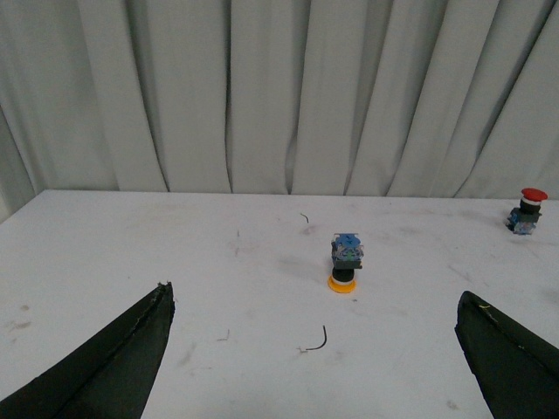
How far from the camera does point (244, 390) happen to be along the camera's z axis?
34.4 cm

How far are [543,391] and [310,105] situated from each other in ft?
1.802

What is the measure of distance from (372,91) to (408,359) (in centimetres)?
40.5

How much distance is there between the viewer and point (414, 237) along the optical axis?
1.925 feet

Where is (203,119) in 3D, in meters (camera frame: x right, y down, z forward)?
(-0.131, -0.162, 0.590)

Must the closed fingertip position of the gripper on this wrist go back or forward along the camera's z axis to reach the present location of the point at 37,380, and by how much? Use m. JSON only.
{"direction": "back", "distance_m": 0.038}

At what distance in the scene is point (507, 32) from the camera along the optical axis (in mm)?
517

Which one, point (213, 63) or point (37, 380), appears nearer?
point (37, 380)

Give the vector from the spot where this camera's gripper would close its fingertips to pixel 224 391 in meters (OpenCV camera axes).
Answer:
(-0.063, 0.154, 0.240)

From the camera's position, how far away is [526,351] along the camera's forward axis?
0.245 feet

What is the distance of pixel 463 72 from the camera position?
54.5 centimetres

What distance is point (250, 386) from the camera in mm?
348

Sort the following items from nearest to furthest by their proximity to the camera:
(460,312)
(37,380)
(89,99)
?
(37,380)
(460,312)
(89,99)

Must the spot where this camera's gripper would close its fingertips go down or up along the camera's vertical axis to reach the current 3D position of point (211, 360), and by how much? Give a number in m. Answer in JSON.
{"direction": "down", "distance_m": 0.135}

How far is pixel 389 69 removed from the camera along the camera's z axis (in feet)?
1.806

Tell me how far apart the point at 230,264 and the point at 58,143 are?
39.9 centimetres

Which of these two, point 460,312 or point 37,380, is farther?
point 460,312

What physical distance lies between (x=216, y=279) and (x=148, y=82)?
13.36 inches

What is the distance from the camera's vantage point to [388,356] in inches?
15.14

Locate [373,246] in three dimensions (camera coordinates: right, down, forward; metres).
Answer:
(0.151, 0.052, 0.563)

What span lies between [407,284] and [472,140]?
31.8 cm

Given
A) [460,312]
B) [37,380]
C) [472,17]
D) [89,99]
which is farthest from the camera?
[89,99]

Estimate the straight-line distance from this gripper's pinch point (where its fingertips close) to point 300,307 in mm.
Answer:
355

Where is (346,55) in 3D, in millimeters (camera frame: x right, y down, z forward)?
(102, -245, 534)

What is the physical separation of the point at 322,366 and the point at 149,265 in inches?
11.16

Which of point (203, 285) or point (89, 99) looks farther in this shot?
point (89, 99)

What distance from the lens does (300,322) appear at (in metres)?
0.421
